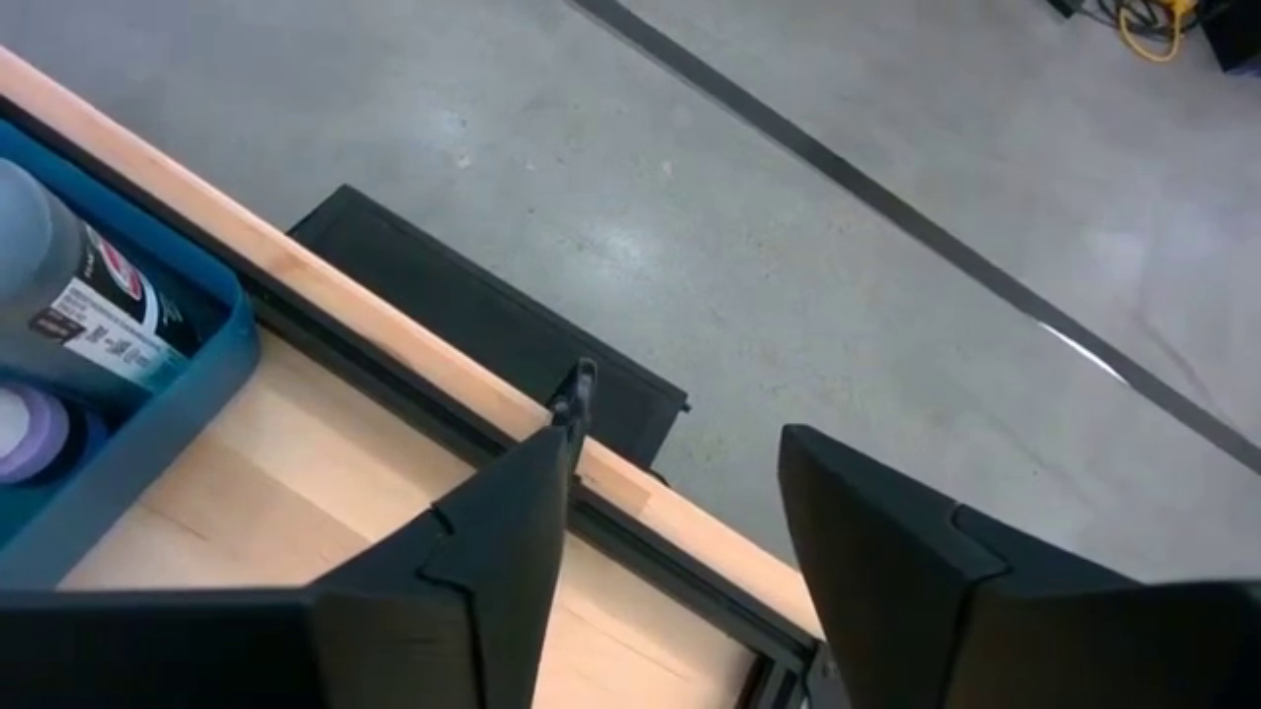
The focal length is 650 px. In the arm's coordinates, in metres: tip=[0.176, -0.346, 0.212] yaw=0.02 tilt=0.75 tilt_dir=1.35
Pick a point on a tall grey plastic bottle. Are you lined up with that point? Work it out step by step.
Tall grey plastic bottle: pixel (99, 337)
Where the gripper would land, going straight down: (552, 547)
Error right in the image ≈ -0.156 m
Error up in the image ≈ 0.054 m
Image right, in the arm's axes = (cos(yaw), sin(yaw)) = (cos(0.02), sin(0.02)) = (1.000, 0.020)
Image up, in the arm's axes = (-sin(yaw), cos(yaw)) = (-0.020, 1.000)
Move = error right × image right + error up × image up = -0.156 × (1.000, 0.020) + 0.054 × (-0.020, 1.000) = (-0.157, 0.051) m
New position = tip + move = (0.176, -0.346) + (-0.157, 0.051) = (0.019, -0.295) m
Distance to move = √((-0.157)² + 0.051²) = 0.165 m
Lined up (within 0.02 m)? 0.165 ≥ 0.02, so no
